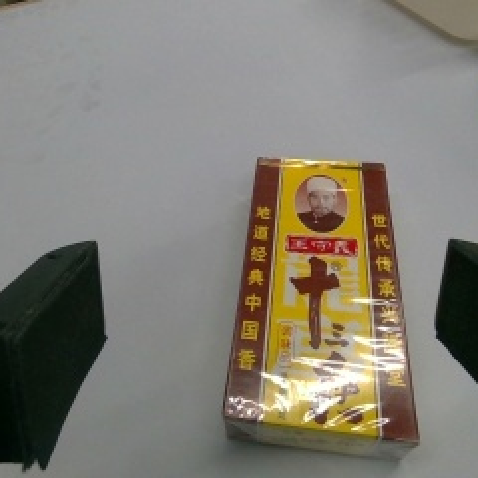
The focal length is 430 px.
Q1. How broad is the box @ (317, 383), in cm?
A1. 6 centimetres

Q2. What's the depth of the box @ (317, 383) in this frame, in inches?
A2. 5 inches

